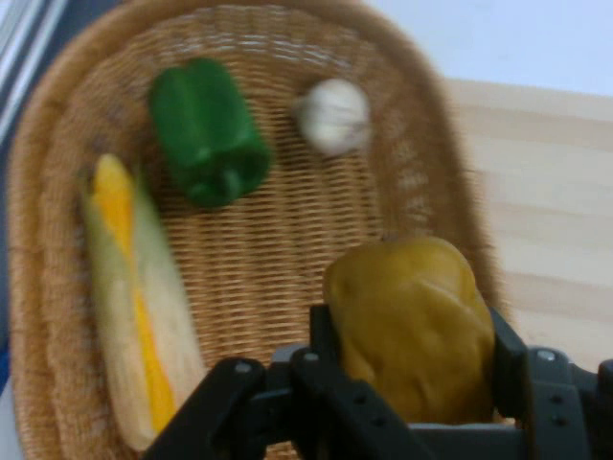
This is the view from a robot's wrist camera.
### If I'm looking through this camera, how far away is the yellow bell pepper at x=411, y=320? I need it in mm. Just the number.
149

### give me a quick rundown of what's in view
A black gripper is holding a yellow bell pepper over a woven basket. Inside the basket are a green bell pepper, a garlic bulb and an ear of corn partly in its husk. A pale wooden surface is visible to the right of the basket.

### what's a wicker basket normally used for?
It's normally used for holding or carrying things such as produce.

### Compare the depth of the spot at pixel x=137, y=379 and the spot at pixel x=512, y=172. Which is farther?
spot at pixel x=512, y=172

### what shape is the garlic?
It's a roundish bulb.

